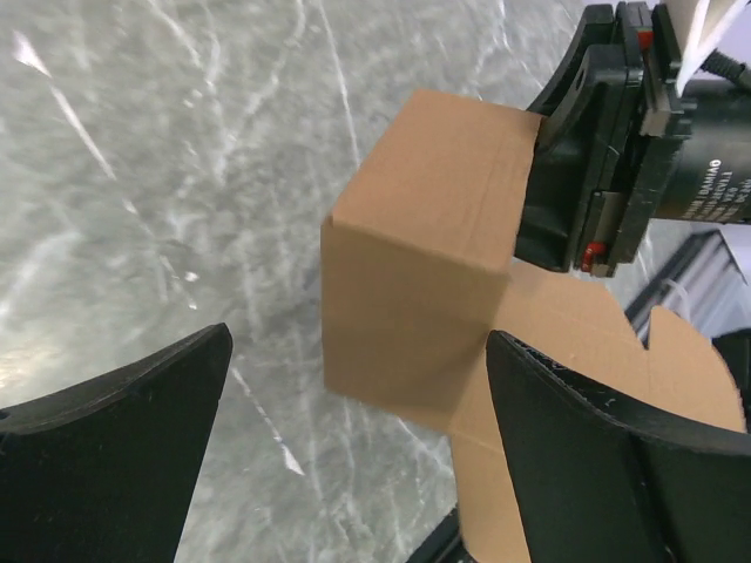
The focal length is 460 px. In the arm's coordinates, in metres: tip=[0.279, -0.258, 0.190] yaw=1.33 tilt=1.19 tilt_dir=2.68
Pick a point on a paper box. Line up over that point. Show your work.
Paper box: pixel (420, 278)
Where the gripper would land: (231, 369)
Gap right in the image ≈ 0.014 m
Gap up in the image ≈ 0.019 m
Image right, in the arm's axes = (cos(yaw), sin(yaw)) = (cos(1.33), sin(1.33)) = (0.238, 0.971)
Image up, in the arm's axes = (-sin(yaw), cos(yaw)) = (-0.971, 0.238)
Move = gap right × image right + gap up × image up = 0.014 × (0.238, 0.971) + 0.019 × (-0.971, 0.238) = (-0.015, 0.018) m
Target = tip + move = (0.279, -0.258) + (-0.015, 0.018) = (0.264, -0.240) m
Length of the move = √((-0.015)² + 0.018²) = 0.023 m
Lined up before moving (within 0.02 m)? 0.023 ≥ 0.02, so no
